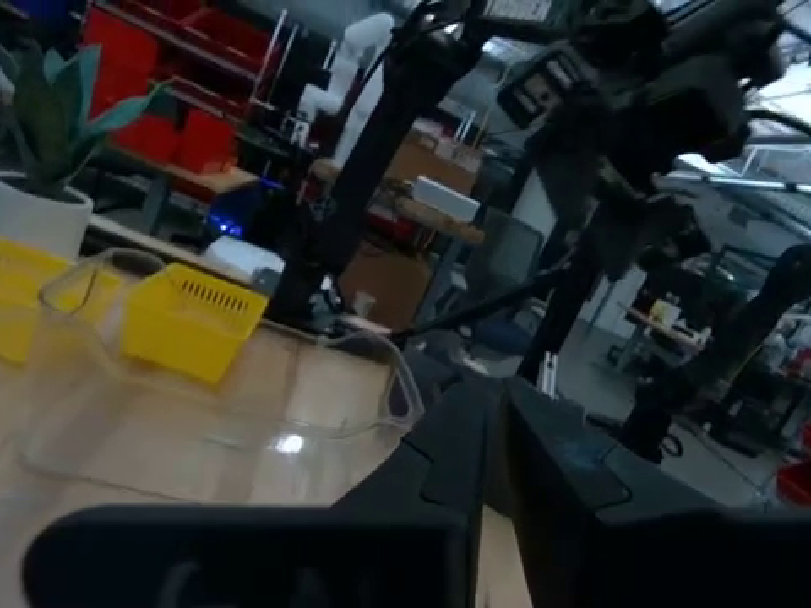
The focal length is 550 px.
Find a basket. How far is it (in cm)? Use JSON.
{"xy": [195, 323], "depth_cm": 52.5}
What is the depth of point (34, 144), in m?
0.586
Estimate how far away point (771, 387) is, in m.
4.249
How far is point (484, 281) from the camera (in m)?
3.227
